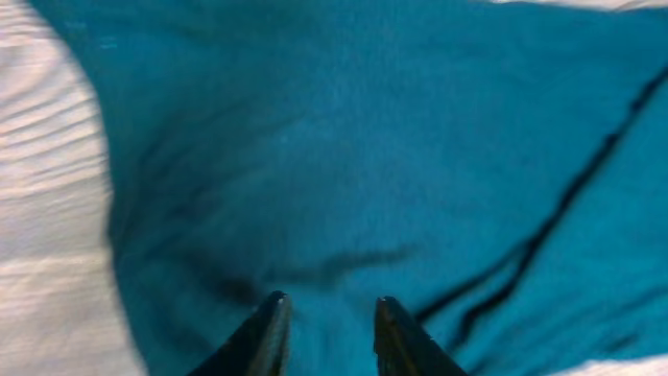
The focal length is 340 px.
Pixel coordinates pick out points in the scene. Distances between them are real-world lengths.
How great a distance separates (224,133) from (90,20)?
9.2cm

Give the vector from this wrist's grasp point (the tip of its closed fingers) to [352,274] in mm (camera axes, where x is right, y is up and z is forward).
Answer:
(13, -28, 152)

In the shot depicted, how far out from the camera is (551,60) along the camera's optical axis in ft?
0.783

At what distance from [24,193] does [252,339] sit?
0.218 metres

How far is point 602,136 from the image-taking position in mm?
260

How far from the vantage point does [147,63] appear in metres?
0.195

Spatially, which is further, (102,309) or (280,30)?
(102,309)

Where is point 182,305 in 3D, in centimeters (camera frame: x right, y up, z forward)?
(-10.6, -8.0, 23.2)

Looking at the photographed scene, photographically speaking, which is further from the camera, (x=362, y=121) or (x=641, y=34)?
(x=641, y=34)

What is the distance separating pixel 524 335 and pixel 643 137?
18.7cm

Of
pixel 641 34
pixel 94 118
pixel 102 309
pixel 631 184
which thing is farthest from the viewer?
pixel 631 184

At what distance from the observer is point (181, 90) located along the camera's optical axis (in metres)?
0.201

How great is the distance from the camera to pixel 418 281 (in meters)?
0.258

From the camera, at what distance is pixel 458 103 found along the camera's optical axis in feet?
0.764

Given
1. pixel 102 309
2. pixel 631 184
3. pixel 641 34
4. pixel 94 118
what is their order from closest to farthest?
pixel 94 118, pixel 102 309, pixel 641 34, pixel 631 184

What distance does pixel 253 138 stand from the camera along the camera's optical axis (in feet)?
0.701

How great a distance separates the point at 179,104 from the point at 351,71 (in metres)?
0.107

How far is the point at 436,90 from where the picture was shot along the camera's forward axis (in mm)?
228

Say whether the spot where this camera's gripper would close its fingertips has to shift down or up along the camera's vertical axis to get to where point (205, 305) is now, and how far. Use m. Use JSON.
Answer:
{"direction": "down", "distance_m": 0.047}

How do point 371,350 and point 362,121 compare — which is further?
point 371,350

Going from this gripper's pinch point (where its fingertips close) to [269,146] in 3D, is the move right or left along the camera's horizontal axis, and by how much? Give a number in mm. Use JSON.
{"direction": "left", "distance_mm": 41}

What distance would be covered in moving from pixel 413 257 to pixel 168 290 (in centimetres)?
17.4

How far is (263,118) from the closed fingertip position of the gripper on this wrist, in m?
0.147

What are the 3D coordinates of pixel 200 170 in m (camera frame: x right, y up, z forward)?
(-0.085, 0.011, 0.213)

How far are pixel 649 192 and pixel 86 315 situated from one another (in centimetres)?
43.6

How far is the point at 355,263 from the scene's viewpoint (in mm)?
246

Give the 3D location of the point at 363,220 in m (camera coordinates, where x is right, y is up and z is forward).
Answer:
(0.020, -0.023, 0.240)
